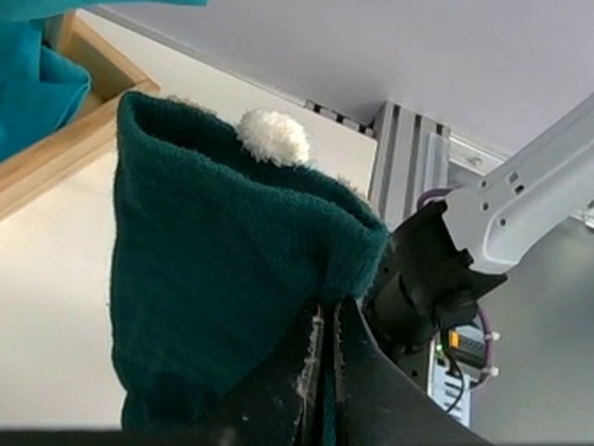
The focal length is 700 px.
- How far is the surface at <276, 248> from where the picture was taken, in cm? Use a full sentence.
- The camera sees the surface at <276, 248> at a depth of 14.6 cm.
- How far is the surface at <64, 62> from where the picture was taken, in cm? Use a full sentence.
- The camera sees the surface at <64, 62> at a depth of 62.3 cm.
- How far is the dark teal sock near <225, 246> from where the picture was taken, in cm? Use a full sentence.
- The camera sees the dark teal sock near <225, 246> at a depth of 15.3 cm.
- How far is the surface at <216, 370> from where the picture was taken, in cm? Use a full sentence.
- The camera sees the surface at <216, 370> at a depth of 17.1 cm.
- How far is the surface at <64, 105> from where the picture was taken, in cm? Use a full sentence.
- The camera sees the surface at <64, 105> at a depth of 58.9 cm.
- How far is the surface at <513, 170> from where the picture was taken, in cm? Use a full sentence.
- The camera sees the surface at <513, 170> at a depth of 49.7 cm.
